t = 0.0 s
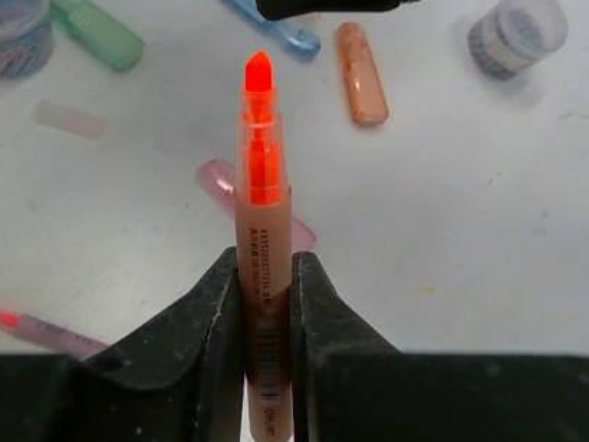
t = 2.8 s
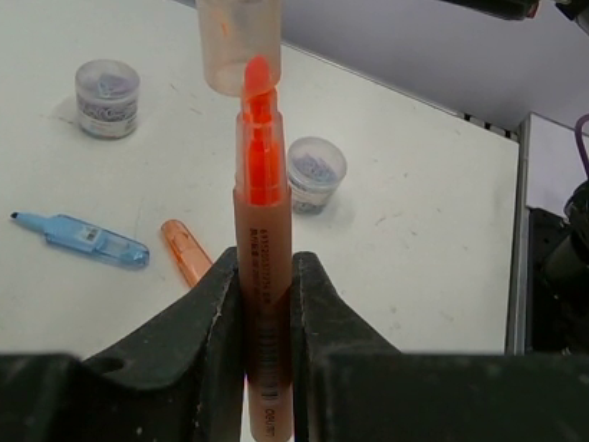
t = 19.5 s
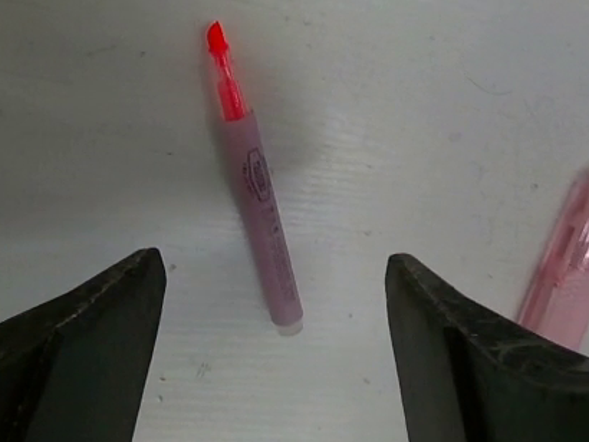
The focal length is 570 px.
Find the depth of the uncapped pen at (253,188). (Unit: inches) ~6.9 inches.
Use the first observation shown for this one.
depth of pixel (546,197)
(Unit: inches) ~17.7 inches.
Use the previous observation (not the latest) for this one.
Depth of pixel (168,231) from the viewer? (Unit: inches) ~19.1 inches.
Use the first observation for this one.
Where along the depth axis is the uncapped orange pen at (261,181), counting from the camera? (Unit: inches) ~4.0 inches.
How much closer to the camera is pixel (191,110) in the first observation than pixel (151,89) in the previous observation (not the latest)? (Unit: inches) 9.5 inches.
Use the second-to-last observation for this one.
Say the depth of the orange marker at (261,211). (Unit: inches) ~4.1 inches.
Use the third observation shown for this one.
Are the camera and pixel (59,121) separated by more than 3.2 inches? Yep.
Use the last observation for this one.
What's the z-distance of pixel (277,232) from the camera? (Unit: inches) ~7.3 inches.
